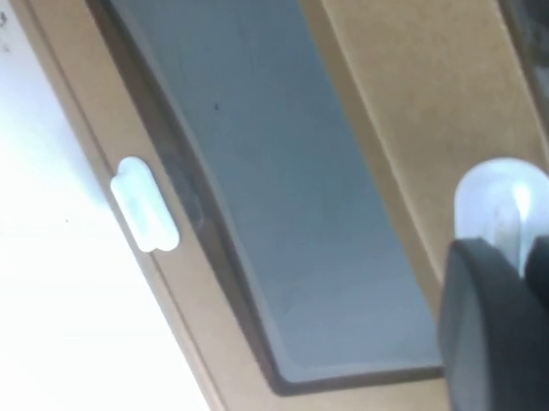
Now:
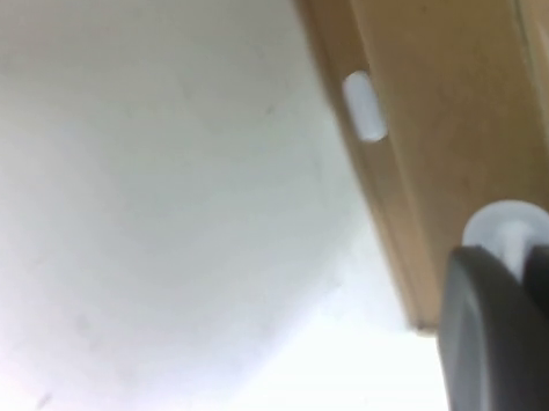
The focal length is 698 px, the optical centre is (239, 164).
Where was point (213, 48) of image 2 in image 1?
out of view
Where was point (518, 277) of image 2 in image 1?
on the gripper
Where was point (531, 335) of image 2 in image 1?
on the gripper
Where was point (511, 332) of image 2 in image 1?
on the gripper
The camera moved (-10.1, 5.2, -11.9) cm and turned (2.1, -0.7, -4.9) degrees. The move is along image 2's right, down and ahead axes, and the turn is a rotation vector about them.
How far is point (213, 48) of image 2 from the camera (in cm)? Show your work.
In image 1: out of view, so can't triangulate
Depth by eye ≈ 32.1 cm
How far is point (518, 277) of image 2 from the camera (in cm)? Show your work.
In image 1: it moves with the camera, so can't triangulate
Depth by eye ≈ 11.3 cm
